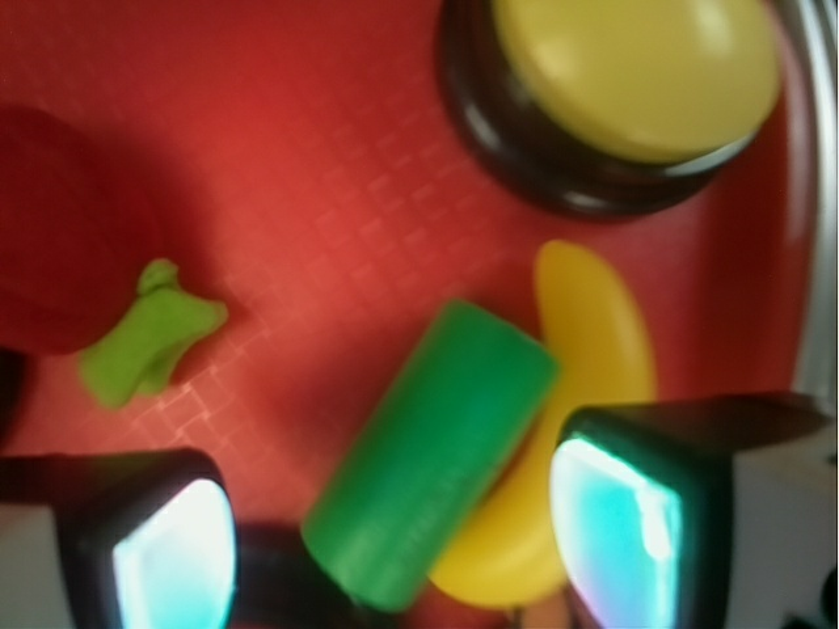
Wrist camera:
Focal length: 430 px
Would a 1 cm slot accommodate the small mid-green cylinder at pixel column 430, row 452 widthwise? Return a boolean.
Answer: false
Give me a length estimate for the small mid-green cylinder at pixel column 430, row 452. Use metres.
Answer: approx. 0.062 m
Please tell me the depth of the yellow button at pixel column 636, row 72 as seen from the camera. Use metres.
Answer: approx. 0.082 m
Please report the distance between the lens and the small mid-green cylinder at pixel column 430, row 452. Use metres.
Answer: approx. 0.086 m
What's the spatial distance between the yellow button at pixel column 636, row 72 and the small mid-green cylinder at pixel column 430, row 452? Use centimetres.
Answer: approx. 8.6 cm
